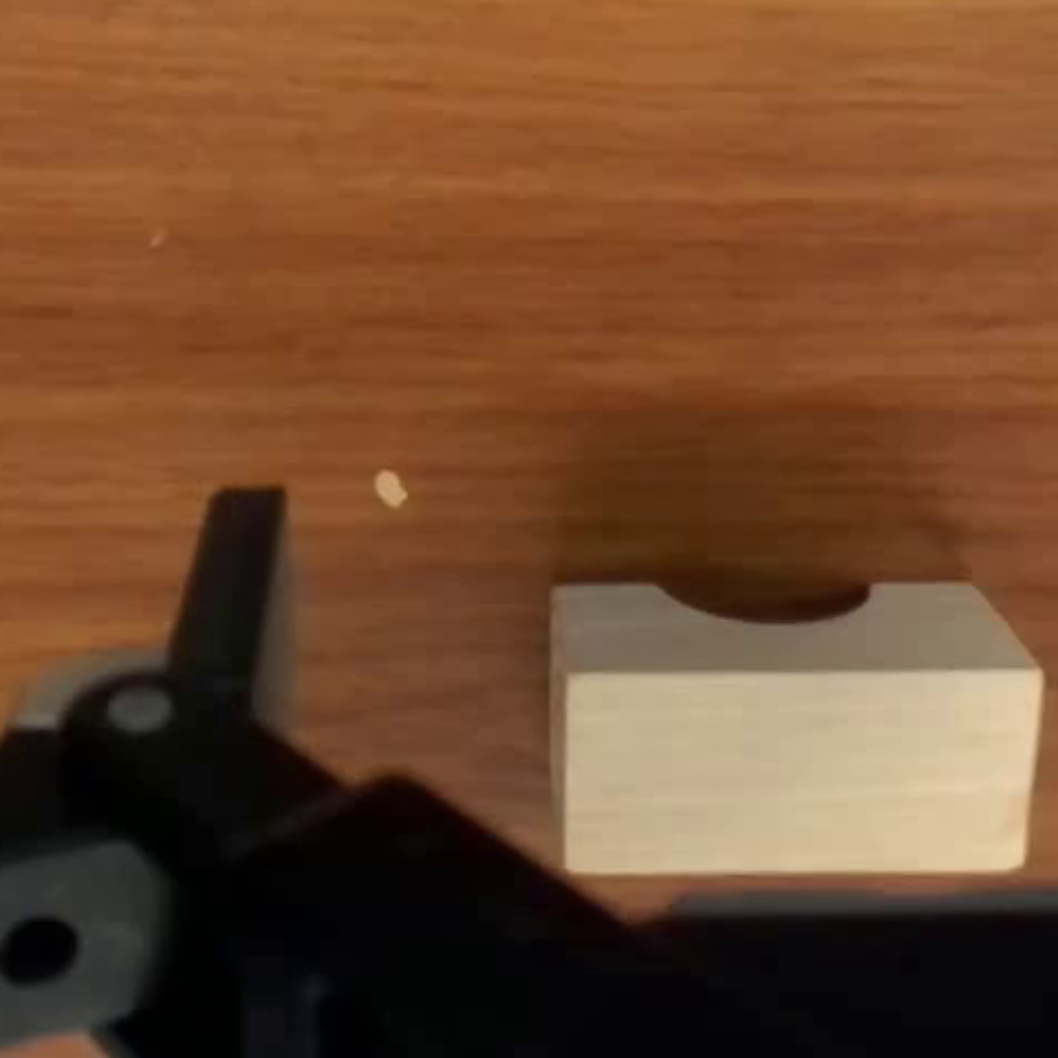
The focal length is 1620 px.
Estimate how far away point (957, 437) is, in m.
0.219
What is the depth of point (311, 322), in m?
0.217
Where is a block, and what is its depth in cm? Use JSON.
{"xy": [770, 746], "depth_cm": 19.8}
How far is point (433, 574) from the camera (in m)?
0.227
